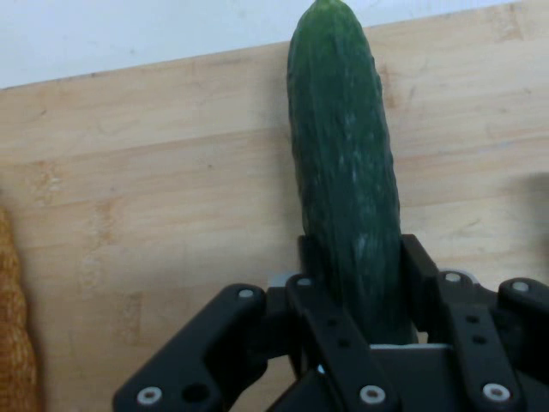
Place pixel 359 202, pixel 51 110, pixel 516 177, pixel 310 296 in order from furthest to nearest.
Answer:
pixel 51 110 > pixel 516 177 > pixel 359 202 > pixel 310 296

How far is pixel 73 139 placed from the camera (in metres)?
0.249

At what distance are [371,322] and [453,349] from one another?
2.18 inches

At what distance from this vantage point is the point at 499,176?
0.703 feet

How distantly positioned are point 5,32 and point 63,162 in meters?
0.091

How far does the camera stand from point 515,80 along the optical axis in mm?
224

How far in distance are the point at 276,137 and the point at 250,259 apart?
56mm

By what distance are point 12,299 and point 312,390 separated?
0.509 feet

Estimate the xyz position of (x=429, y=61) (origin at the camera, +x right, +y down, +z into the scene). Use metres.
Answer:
(0.069, -0.064, 0.233)

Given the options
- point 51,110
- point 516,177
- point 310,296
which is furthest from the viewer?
point 51,110

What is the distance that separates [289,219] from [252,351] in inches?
3.40

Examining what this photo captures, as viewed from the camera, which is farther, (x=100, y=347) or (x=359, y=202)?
(x=100, y=347)

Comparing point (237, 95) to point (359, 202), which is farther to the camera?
point (237, 95)

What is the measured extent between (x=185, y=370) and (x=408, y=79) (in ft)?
0.562

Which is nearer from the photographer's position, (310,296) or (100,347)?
(310,296)

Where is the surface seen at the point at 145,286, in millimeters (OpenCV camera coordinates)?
(-56, 35, 223)

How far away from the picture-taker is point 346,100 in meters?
0.180

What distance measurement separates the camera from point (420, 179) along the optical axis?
0.219 m

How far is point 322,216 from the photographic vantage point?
17.7 centimetres

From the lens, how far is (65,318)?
0.736 ft

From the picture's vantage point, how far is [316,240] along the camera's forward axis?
0.180 m

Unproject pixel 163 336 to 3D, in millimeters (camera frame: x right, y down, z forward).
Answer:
(-46, 54, 216)

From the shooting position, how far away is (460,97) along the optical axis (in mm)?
226
